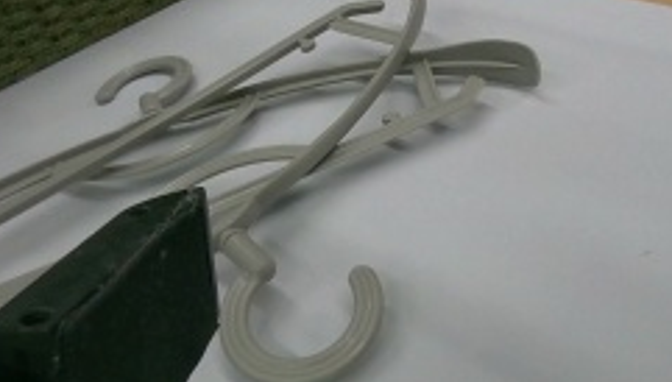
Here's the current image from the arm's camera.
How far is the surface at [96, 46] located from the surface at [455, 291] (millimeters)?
357

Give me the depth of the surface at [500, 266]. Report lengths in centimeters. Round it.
25

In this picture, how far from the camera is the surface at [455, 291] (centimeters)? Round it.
25

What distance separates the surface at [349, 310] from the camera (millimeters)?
255

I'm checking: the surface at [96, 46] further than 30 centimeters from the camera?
yes

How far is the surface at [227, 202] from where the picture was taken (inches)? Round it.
12

